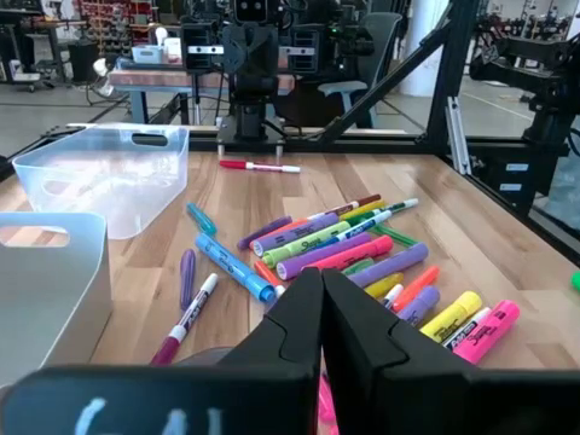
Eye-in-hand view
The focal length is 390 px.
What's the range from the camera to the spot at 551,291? It's roughly 15.1 inches from the lens.
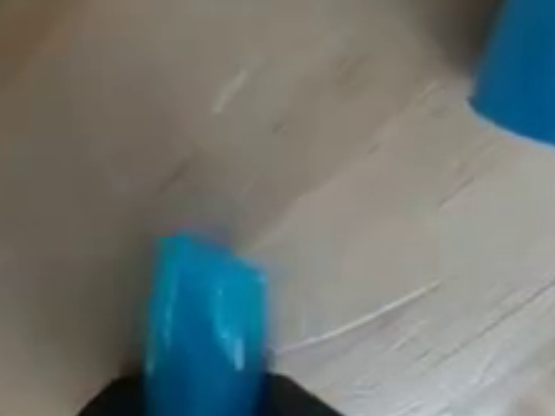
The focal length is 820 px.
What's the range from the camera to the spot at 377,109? It's roughly 3.6 inches from the lens.
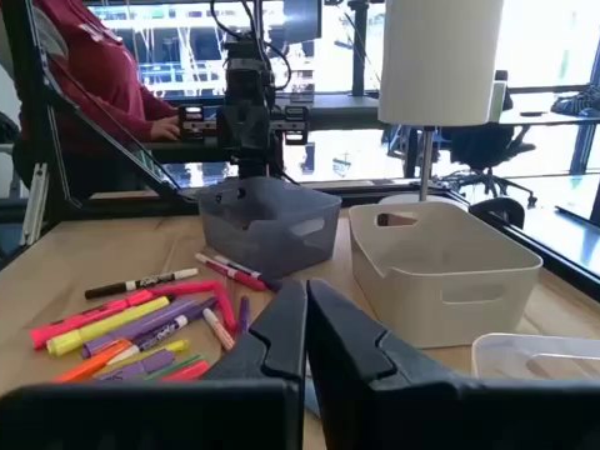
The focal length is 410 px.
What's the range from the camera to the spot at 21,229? It's roughly 25.5 inches from the lens.
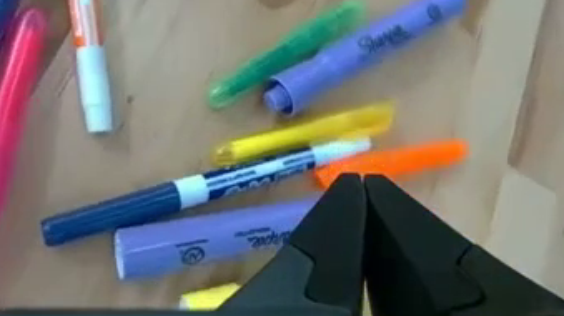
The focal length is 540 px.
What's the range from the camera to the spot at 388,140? It's roughly 10.1 inches from the lens.
